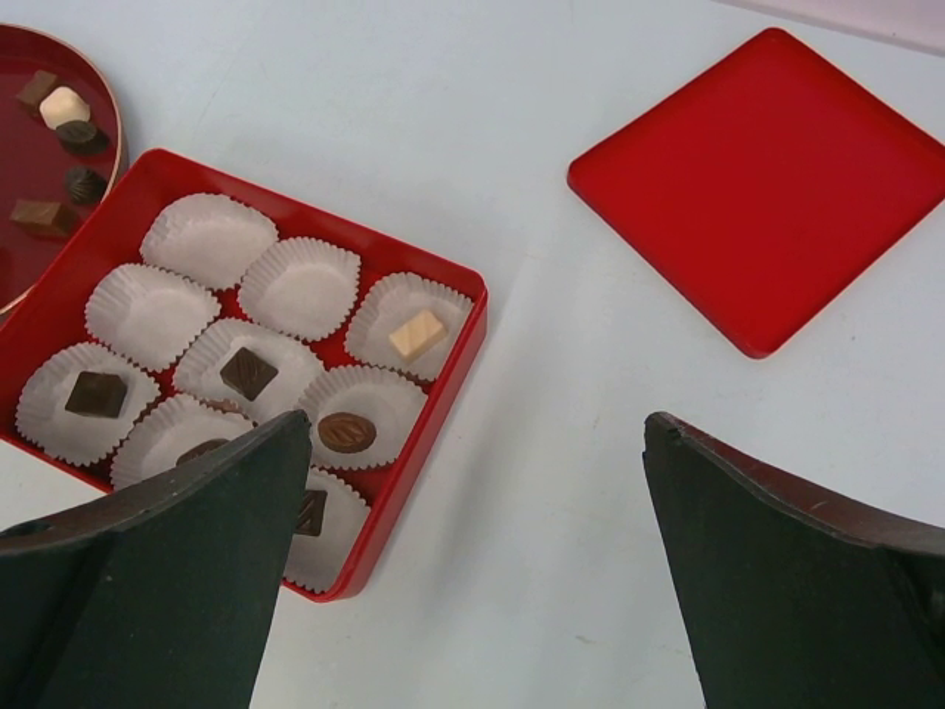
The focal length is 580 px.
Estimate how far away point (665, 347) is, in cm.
39.1
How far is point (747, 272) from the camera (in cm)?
41.0
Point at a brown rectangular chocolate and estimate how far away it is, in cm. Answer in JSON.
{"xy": [50, 220], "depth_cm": 40.6}
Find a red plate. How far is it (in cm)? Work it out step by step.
Position in the image: (772, 177)
Edge pixels: (685, 87), (857, 276)
Span in the image = sqrt((857 - 685)**2 + (276 - 87)**2) = 256 px
True span ~ 20.2 cm
Depth = focal length * true span / span in the image = 580 * 20.2 / 256 = 45.8 cm
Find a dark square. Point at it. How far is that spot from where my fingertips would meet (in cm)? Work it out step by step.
Where the fingertips would meet: pixel (474, 423), depth ~ 14.9 cm
Dark square: pixel (247, 372), depth ~ 37.1 cm
Ahead = object depth - fingertip depth = 37.1 - 14.9 = 22.2 cm
Right of the fingertips ~ -14.8 cm
Down from the fingertips ~ -0.7 cm
Straight-line distance = sqrt(ahead**2 + right**2 + down**2) = sqrt(22.2**2 + (-14.8)**2 + (-0.7)**2) = 26.7 cm
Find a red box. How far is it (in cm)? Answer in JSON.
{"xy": [47, 324], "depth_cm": 35.4}
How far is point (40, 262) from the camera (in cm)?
41.1
